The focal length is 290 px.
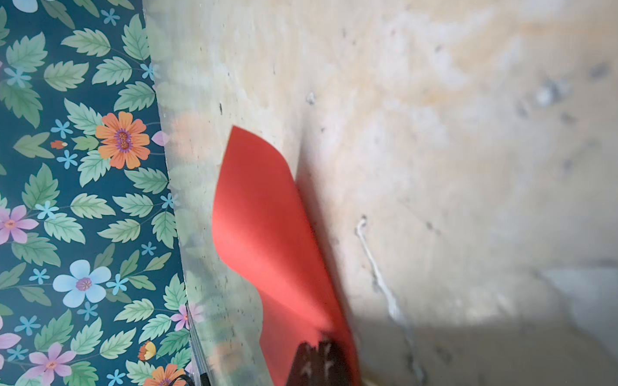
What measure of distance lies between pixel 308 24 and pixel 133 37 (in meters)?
0.65

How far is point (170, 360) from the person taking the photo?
0.68 metres

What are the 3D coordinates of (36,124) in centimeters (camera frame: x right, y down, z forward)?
(-48.8, -11.5, 52.1)

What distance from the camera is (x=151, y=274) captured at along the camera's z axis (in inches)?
25.06

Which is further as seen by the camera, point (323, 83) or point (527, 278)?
point (323, 83)

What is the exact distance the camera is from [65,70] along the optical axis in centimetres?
53.0

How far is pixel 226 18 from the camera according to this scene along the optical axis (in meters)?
0.15

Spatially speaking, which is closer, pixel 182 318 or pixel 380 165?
pixel 380 165

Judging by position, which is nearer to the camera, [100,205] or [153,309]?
[100,205]

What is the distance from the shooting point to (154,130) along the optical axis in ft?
1.99

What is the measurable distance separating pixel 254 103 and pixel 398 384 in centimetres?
10.9

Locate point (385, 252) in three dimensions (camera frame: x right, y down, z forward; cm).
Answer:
(1.8, 1.3, 6.7)

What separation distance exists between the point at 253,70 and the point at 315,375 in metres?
0.11

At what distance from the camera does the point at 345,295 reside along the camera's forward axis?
0.08 m

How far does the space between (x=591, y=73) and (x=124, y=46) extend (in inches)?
27.86

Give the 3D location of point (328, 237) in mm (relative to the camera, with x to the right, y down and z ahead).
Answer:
(6, 12, 88)

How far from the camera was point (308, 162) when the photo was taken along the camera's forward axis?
9.2 centimetres

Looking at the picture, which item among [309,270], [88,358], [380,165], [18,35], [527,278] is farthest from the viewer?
[88,358]

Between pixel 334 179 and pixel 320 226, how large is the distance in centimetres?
1.7

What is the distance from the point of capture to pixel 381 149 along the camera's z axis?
2.46 inches

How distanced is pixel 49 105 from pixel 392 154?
688 millimetres

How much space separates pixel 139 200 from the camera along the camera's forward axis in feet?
2.00

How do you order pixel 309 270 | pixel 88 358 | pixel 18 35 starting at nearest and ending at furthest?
1. pixel 309 270
2. pixel 18 35
3. pixel 88 358
